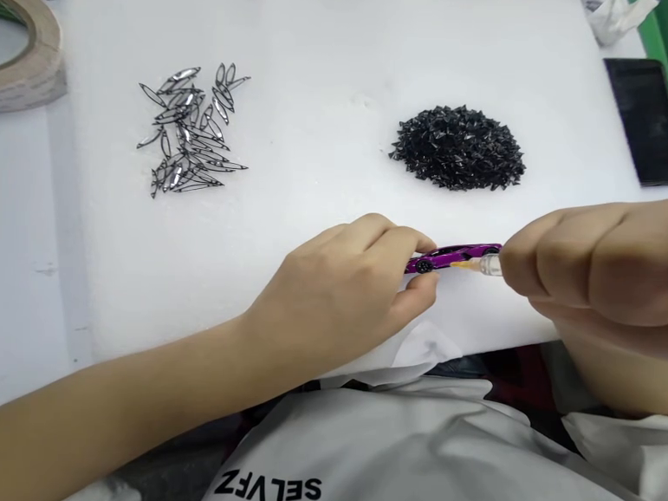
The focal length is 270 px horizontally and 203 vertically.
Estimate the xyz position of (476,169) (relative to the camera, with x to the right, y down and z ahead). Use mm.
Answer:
(103, -77, 198)

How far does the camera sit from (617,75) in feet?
0.81

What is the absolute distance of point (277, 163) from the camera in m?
0.19

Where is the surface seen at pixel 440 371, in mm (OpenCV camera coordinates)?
(129, 195, 317)

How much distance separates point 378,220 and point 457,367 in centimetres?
31.4

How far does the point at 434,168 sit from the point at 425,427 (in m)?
0.30

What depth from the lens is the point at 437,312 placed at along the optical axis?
7.22 inches

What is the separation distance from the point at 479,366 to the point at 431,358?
23.8cm

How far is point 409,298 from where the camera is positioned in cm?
13.9

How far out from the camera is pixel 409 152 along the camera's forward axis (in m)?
0.20

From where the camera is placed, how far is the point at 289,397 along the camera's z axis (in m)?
0.23

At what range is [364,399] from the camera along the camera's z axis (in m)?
0.23

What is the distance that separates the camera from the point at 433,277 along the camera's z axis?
15.2 centimetres

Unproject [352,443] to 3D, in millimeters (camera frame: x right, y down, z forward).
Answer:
(14, 198, 201)

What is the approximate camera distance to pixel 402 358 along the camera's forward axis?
17.6 cm
